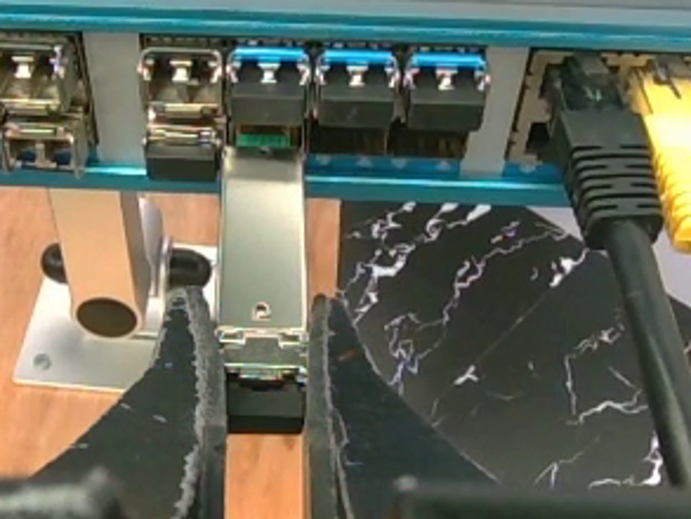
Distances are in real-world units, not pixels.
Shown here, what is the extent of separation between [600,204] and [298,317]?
4.8 centimetres

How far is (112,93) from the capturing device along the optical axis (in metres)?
0.160

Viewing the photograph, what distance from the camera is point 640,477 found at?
1.538 ft

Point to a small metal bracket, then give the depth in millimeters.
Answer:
(64, 347), 463 millimeters

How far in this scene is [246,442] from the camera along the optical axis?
0.445 m

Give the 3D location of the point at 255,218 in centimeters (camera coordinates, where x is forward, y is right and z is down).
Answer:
(14.5, -1.4, -0.7)

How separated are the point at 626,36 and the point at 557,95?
14mm

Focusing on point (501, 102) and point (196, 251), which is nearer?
point (501, 102)

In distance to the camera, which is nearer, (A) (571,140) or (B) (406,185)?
(A) (571,140)

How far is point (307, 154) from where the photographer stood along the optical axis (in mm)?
165

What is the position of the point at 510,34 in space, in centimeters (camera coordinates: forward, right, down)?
(14.9, 2.6, -3.6)

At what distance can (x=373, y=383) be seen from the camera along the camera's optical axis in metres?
0.108

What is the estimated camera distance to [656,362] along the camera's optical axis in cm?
12.6

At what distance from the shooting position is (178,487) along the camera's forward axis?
7.7 centimetres

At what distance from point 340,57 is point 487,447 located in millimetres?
352

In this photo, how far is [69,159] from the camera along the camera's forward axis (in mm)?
164

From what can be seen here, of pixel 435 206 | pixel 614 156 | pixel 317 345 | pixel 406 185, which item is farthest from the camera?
pixel 435 206

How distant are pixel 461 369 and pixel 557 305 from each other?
0.077 metres
